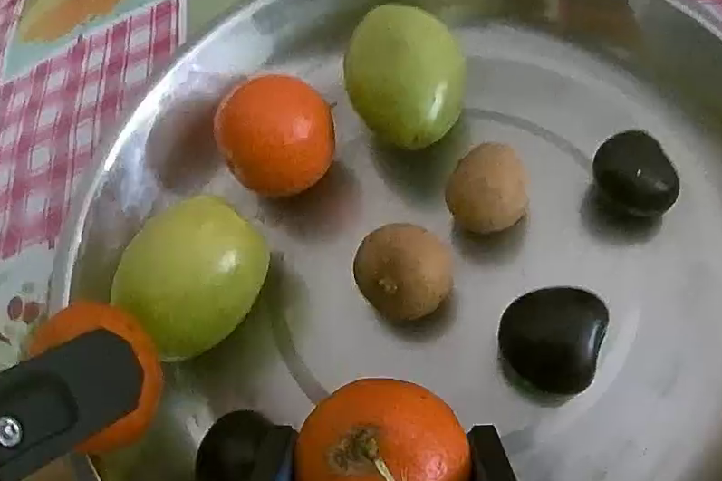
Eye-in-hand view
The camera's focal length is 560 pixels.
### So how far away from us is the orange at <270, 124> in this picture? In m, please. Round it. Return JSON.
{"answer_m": 0.15}

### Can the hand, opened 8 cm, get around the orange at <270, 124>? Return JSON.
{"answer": true}

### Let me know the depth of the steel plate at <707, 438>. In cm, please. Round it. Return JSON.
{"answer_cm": 13}

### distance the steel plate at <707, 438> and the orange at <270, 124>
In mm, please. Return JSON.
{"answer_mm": 152}

